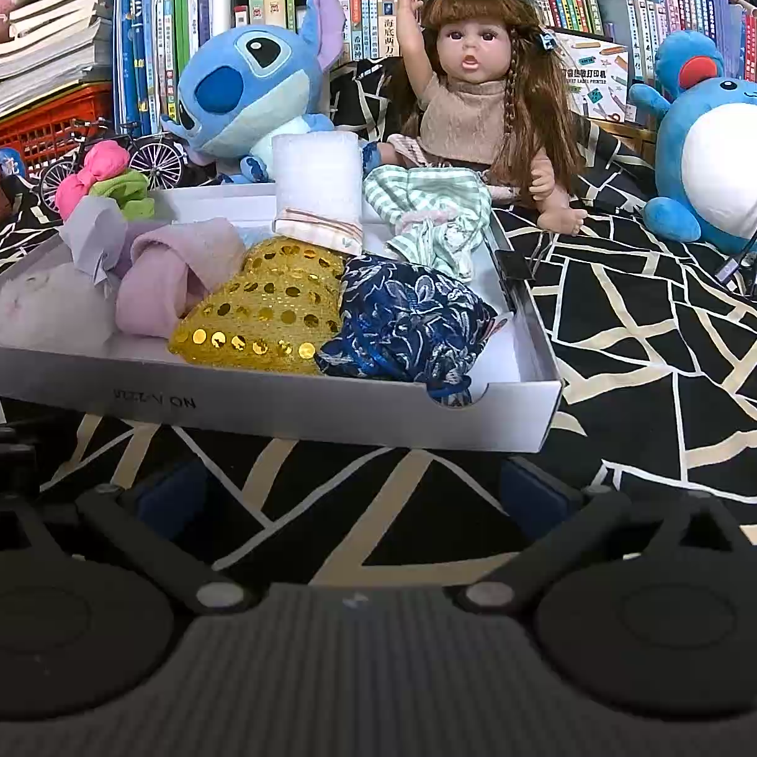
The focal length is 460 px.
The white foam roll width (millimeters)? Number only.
46
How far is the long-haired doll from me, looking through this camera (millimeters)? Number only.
361
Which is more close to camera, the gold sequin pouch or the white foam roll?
gold sequin pouch
